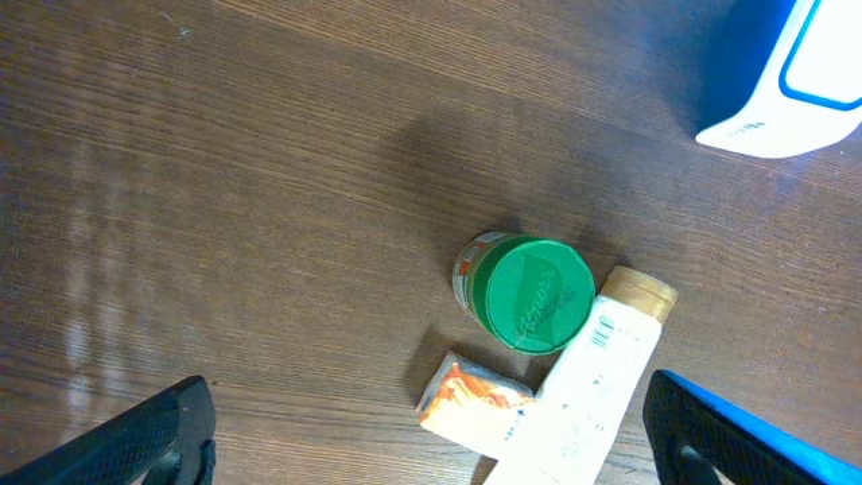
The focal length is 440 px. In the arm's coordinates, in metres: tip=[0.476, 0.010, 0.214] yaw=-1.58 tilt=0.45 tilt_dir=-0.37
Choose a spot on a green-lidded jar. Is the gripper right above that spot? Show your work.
Green-lidded jar: pixel (521, 276)
Going straight down, the gripper lands at: (377, 279)
Gap right in the image: about 0.075 m
Gap up in the image: about 0.011 m
Image right, in the arm's axes = (cos(yaw), sin(yaw)) = (cos(-1.58), sin(-1.58)) = (-0.009, -1.000)
Image up, in the arm's axes = (-sin(yaw), cos(yaw)) = (1.000, -0.009)
Move = gap right * image right + gap up * image up = 0.075 * (-0.009, -1.000) + 0.011 * (1.000, -0.009) = (0.010, -0.075) m
New position = tip + move = (0.476, 0.010) + (0.010, -0.075) = (0.486, -0.065) m
Distance to move = sqrt(0.010^2 + (-0.075)^2) = 0.076 m
Lined up (within 0.02 m)? 0.076 >= 0.02, so no
